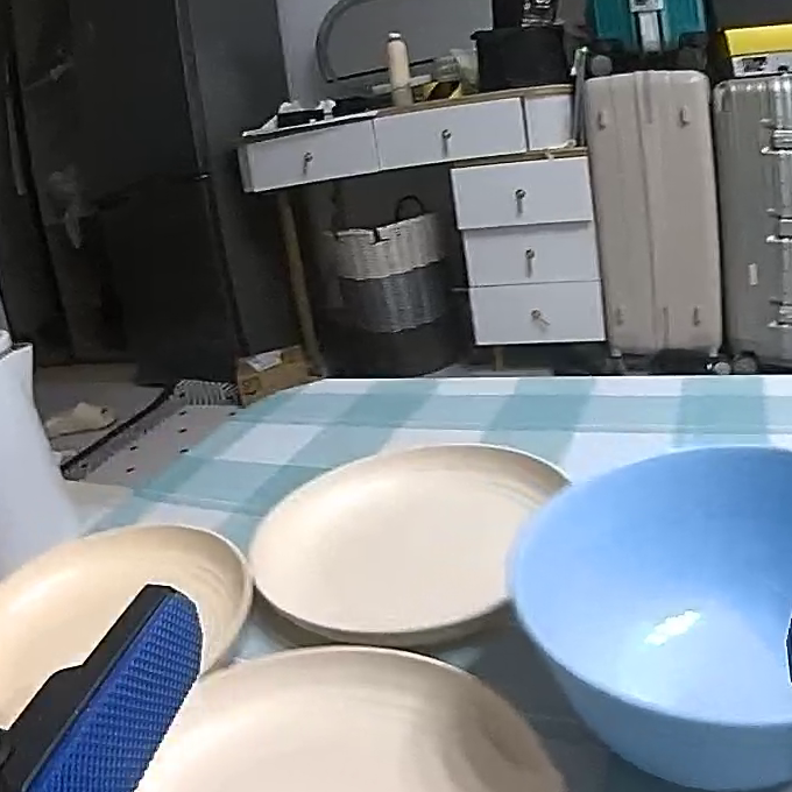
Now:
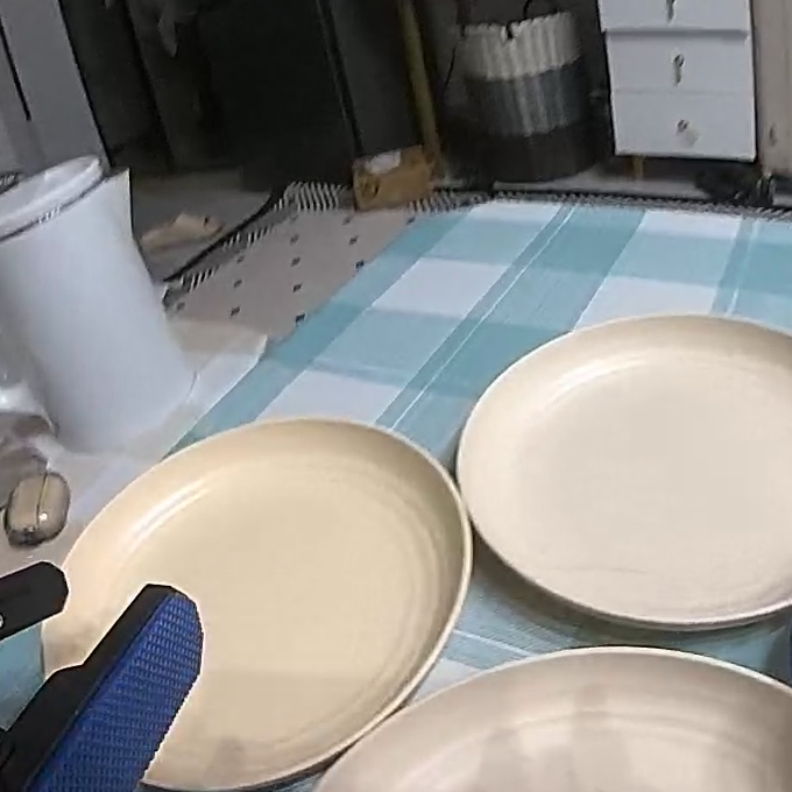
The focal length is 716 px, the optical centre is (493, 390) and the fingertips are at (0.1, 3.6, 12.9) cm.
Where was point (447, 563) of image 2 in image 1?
[241, 615]
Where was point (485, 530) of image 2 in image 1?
[272, 595]
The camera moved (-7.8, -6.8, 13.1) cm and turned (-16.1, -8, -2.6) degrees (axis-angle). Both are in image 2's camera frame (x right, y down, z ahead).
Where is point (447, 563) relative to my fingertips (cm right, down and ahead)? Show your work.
Same point in image 1: (241, 615)
Lens distortion: too large to triangulate
Depth ≈ 31.2 cm
Right of the camera ≈ -2.1 cm
Down from the camera ≈ 7.7 cm
From the fingertips = (right, down, depth) − fingertips = (-2.1, 7.7, 31.2) − (0.1, 3.6, 12.9) = (-2.2, 4.1, 18.3) cm
Would closing now pinch that exact spot? no
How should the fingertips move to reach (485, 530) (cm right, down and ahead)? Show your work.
Same point in image 1: (272, 595)
Lens distortion: too large to triangulate
Depth ≈ 32.0 cm
Right of the camera = (x − centre x) × depth ÷ focal length = (485 − 493) × 32.0 ÷ 716 = -0.4 cm
Down from the camera = (y − centre y) × depth ÷ focal length = (530 − 390) × 32.0 ÷ 716 = 6.3 cm
From the fingertips = (right, down, depth) − fingertips = (-0.4, 6.3, 32.0) − (0.1, 3.6, 12.9) = (-0.5, 2.7, 19.1) cm
Would closing now pinch that exact spot? no
